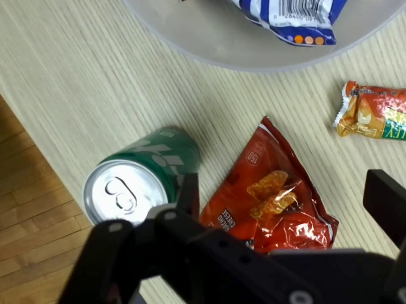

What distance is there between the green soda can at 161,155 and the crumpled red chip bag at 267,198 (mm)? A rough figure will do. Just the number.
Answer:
82
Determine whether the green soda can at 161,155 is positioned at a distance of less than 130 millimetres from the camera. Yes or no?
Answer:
no
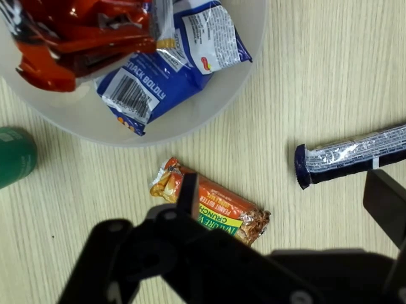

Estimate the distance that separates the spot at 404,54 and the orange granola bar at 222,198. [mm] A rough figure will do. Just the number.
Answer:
230
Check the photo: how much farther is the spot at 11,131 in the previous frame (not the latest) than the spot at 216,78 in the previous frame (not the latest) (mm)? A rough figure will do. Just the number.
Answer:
869
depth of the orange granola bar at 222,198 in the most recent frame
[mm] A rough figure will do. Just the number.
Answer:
310
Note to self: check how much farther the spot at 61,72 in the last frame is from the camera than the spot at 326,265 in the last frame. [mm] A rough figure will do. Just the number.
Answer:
86
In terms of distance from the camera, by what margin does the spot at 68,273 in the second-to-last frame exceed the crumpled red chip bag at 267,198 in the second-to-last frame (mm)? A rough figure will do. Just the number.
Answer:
1036
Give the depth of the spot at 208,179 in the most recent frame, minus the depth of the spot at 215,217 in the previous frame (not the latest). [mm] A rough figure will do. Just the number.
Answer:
63
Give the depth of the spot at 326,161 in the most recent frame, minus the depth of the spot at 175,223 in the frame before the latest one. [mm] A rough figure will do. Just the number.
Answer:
190
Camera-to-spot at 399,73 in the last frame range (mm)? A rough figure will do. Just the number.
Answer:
294
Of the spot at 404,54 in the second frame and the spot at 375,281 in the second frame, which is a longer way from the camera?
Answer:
spot at 404,54 in the second frame
